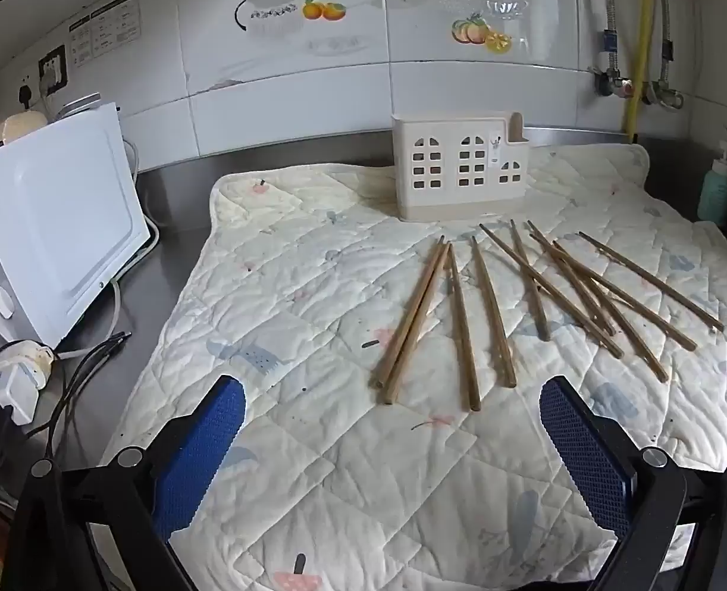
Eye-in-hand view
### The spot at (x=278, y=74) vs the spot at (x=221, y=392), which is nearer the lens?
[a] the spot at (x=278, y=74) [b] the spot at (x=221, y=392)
b

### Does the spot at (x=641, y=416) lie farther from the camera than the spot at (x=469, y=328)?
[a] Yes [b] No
b

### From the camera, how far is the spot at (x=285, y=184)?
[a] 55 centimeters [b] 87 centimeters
a

